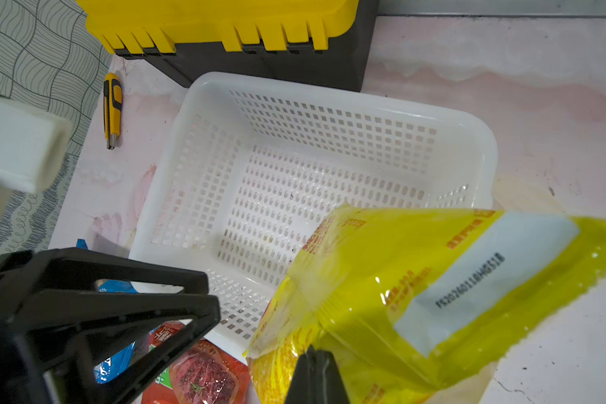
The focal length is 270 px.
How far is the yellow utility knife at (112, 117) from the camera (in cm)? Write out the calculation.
Real size ≈ 15.0 cm
Edge pixels: (112, 73), (113, 148)
Size in the image = √((113 − 112)² + (148 − 73)²) = 75 px
Distance from the camera = focal length × real size ÷ size in the image = 270 × 15.0 ÷ 75 = 54.0 cm
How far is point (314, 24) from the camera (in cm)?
24.4
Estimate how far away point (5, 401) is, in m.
0.101
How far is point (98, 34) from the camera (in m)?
0.348
